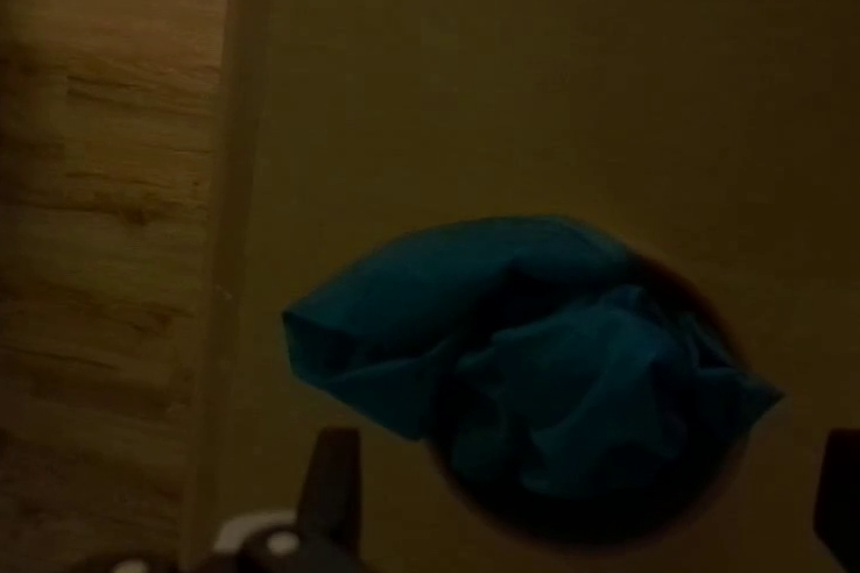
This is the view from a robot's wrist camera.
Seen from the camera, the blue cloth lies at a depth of 25 cm.
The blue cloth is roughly 12 cm across.
